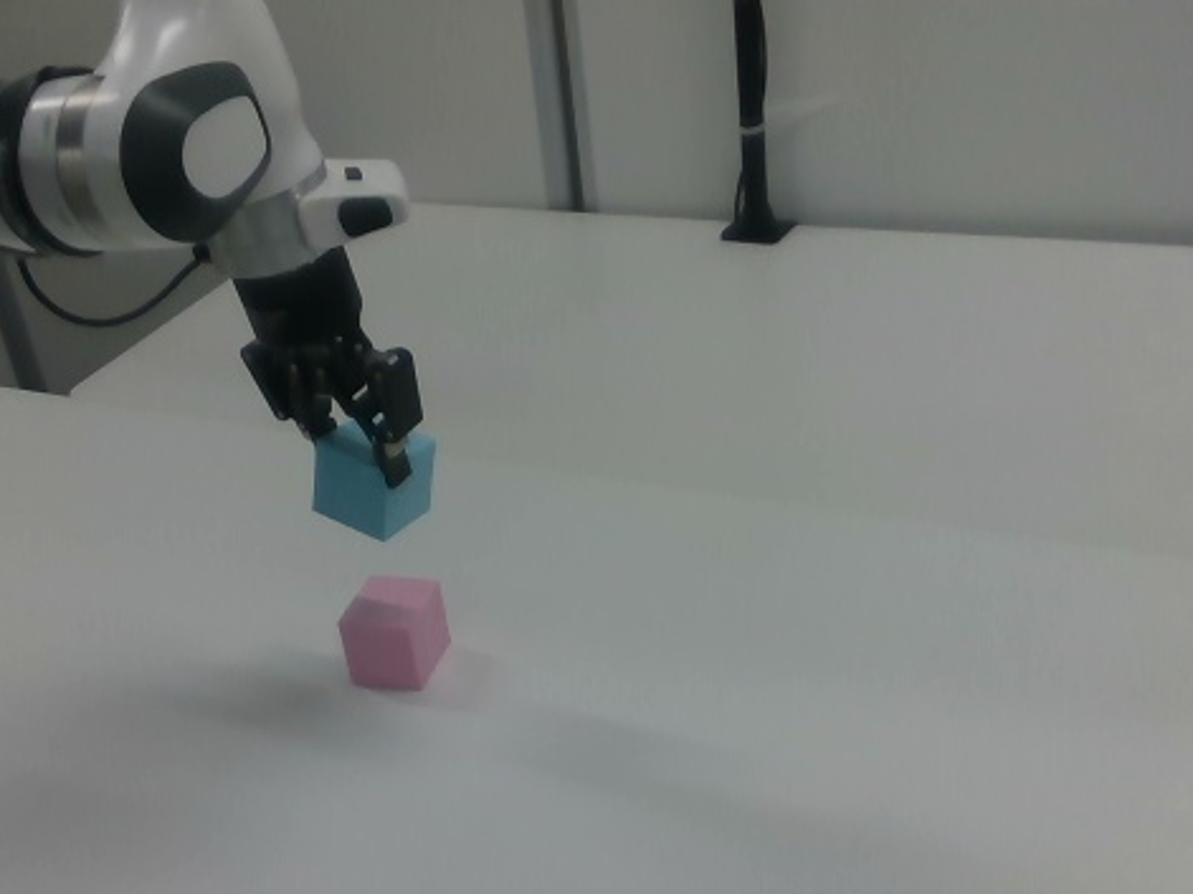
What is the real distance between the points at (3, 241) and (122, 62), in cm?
12.9
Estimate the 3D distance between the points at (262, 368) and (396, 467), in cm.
11.7
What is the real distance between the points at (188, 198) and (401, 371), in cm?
20.5
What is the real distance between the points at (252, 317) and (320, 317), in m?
0.047
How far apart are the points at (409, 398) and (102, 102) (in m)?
0.278
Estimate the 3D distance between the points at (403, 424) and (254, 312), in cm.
12.1
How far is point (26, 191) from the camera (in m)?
0.852
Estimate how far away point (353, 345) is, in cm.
100.1
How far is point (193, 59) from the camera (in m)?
0.852
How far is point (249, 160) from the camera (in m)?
0.867
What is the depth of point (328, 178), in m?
0.951
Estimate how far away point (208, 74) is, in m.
0.852
